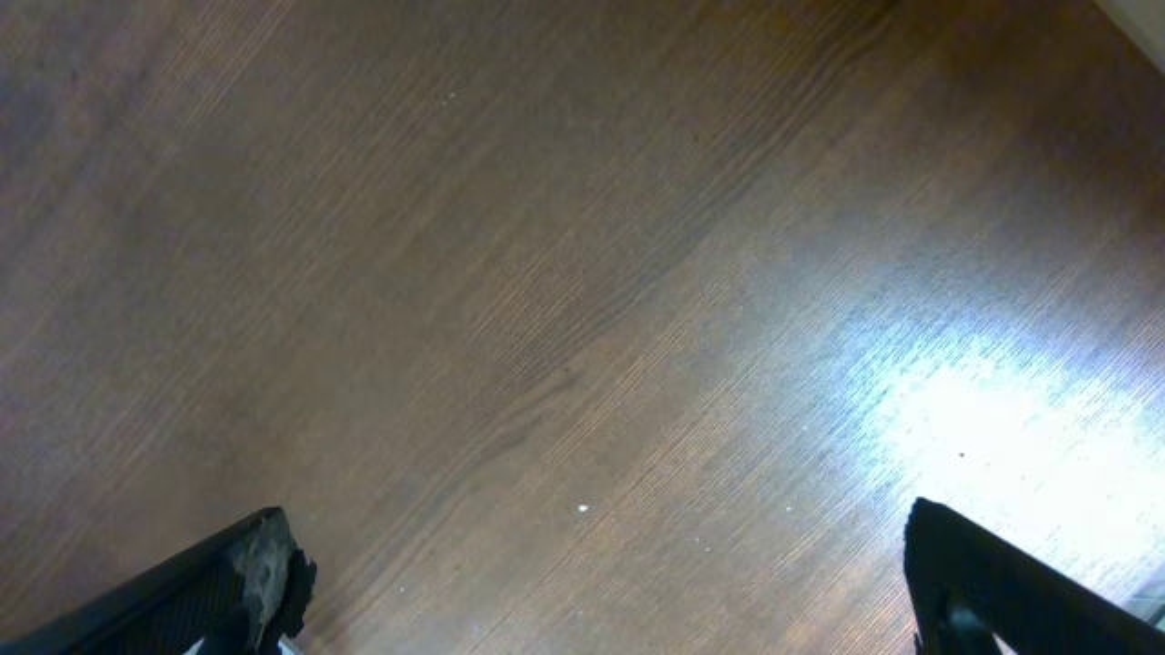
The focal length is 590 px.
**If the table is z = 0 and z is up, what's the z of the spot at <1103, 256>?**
Approximately 0.0 centimetres

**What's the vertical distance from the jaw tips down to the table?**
Approximately 27.4 centimetres

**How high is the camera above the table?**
Approximately 36.4 centimetres

